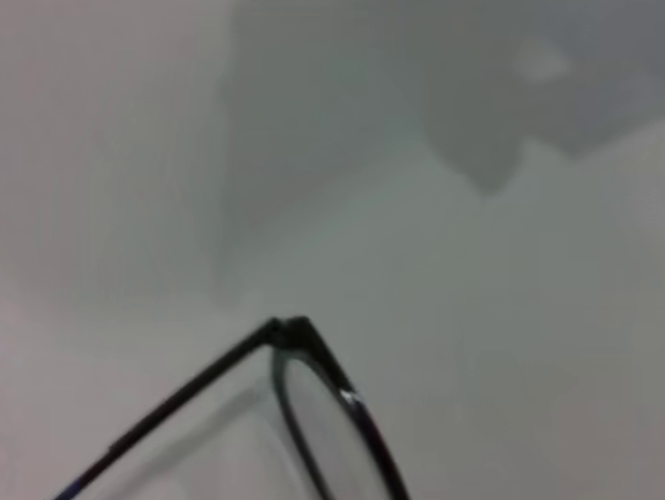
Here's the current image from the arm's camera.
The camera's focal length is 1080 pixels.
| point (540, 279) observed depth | 29.3 cm |
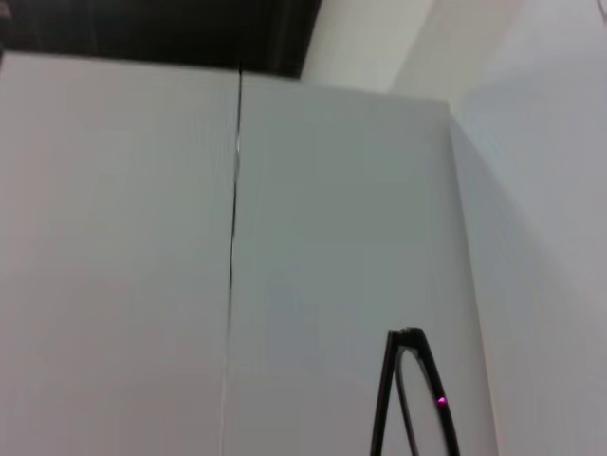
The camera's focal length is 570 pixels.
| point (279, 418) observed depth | 70.6 cm |
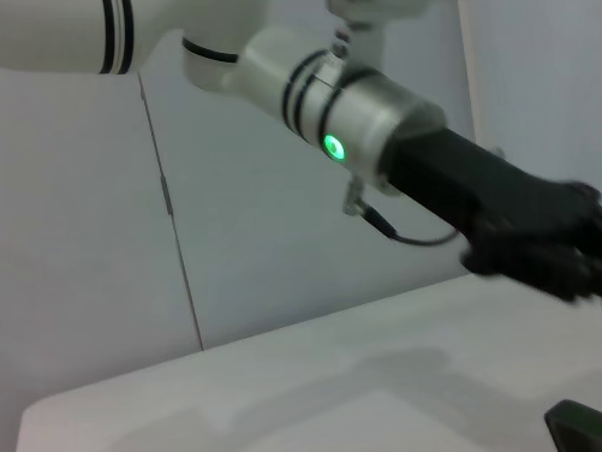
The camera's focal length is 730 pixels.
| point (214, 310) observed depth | 90.6 cm |
